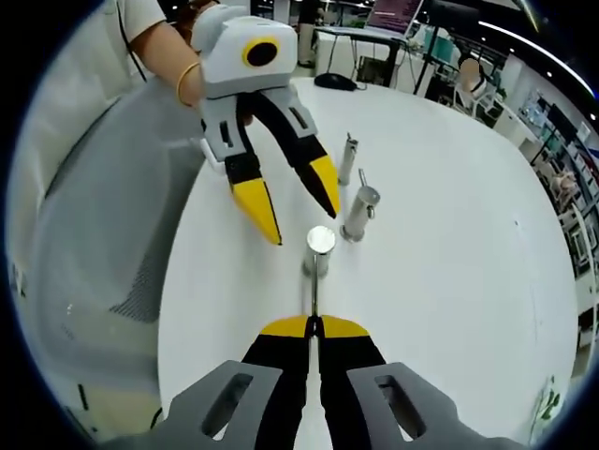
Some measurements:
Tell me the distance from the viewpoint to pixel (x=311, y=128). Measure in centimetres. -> 15.0 cm.
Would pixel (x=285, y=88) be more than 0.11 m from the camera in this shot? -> Yes.
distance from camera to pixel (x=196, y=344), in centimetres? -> 14.1 cm.
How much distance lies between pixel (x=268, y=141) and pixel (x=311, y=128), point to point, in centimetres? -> 15.3 cm.
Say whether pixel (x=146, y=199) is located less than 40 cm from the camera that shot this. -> Yes.
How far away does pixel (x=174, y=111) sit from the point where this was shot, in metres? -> 0.214 m.
